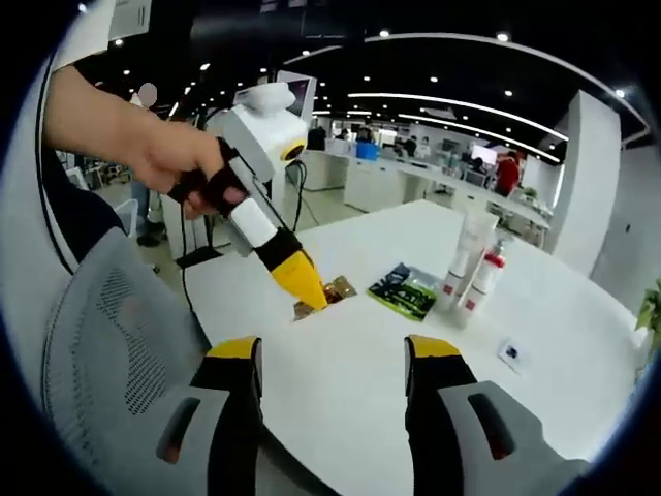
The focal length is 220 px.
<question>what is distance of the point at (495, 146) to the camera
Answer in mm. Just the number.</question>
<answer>3973</answer>
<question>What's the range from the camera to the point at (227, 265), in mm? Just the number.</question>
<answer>404</answer>
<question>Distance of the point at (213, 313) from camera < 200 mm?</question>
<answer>No.</answer>
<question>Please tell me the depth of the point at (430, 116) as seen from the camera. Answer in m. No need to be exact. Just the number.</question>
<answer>4.73</answer>
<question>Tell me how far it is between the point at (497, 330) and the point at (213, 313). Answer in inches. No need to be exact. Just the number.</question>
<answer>20</answer>
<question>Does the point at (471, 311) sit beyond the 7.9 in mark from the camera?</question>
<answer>Yes.</answer>
